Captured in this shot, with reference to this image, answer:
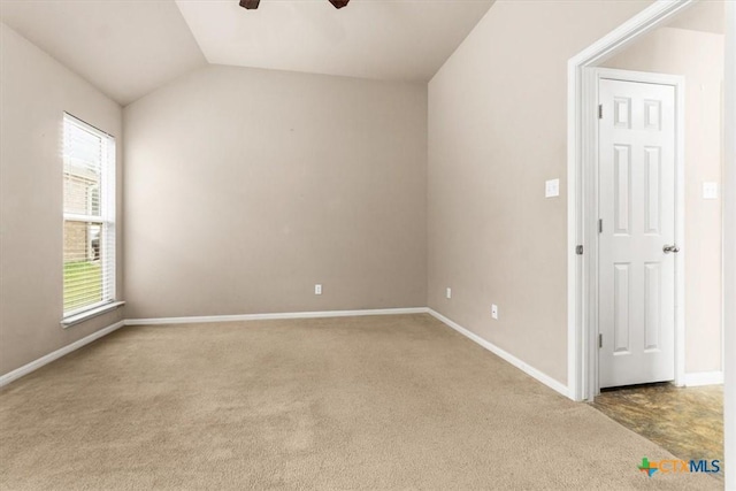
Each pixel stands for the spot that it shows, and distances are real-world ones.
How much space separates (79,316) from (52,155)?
144cm

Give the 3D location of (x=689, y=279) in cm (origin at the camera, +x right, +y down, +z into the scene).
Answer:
(222, 24, 261)

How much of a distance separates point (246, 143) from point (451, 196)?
2.48 m

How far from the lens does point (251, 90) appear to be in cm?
450

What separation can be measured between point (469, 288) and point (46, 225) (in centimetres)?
369

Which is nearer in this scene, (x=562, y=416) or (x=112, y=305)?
(x=562, y=416)

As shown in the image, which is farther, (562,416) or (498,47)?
(498,47)

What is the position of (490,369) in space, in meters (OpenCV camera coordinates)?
(0.92, 0.93, 2.83)

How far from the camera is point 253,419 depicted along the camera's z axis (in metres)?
2.09

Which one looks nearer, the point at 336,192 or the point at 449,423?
the point at 449,423

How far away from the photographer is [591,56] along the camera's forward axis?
218cm

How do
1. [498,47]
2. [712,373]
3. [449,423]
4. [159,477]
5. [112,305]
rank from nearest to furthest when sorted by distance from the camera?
[159,477], [449,423], [712,373], [498,47], [112,305]

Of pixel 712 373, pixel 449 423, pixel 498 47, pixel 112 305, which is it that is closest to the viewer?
pixel 449 423

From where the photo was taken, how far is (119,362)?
3023 millimetres

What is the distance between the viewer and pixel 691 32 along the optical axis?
2596 mm

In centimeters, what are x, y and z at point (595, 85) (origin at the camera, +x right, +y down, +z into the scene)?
(140, -98, 232)

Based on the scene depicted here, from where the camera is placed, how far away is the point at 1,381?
2.54 m

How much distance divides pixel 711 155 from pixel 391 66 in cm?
312

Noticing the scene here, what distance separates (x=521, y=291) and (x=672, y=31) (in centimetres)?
203

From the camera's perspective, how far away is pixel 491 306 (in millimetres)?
3307

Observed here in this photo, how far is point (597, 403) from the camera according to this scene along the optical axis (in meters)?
2.29

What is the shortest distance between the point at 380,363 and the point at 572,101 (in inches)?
88.7

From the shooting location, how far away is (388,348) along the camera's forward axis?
3.37 m
